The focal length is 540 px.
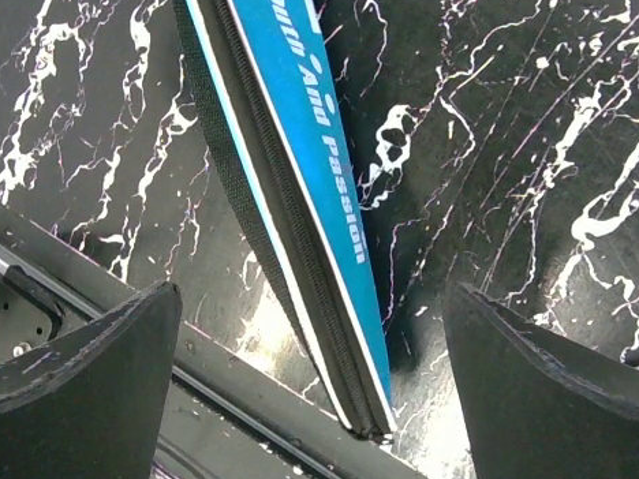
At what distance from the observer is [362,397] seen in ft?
0.813

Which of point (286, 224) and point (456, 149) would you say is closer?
point (286, 224)

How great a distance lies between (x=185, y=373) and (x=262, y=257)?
0.521ft

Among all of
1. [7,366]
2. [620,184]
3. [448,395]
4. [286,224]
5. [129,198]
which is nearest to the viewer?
[7,366]

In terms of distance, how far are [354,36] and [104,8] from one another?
210 mm

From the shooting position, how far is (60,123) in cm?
43.0

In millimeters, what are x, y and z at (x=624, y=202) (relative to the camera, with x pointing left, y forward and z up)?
(-172, 299, 21)

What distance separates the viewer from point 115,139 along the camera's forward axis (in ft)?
1.352

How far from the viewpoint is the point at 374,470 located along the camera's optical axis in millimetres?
346

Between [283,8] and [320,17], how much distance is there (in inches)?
3.01

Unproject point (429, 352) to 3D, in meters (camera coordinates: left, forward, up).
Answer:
(-0.068, 0.334, -0.070)

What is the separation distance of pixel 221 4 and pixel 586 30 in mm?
212

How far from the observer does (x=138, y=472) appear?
0.116 m

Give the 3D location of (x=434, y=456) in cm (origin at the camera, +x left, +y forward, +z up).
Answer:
(-7.1, 33.2, -13.4)

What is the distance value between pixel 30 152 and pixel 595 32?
0.426m

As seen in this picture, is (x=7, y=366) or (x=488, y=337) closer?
(x=7, y=366)

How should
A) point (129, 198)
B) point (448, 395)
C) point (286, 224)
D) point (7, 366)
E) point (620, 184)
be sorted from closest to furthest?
point (7, 366), point (286, 224), point (620, 184), point (448, 395), point (129, 198)

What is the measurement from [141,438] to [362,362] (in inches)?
5.64

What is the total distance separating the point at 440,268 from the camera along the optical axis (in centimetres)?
33.2

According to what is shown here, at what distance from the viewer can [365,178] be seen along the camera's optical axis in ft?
1.141

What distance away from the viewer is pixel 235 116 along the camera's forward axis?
0.231 meters

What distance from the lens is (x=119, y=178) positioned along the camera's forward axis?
0.410m

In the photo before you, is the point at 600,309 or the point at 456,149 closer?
the point at 600,309
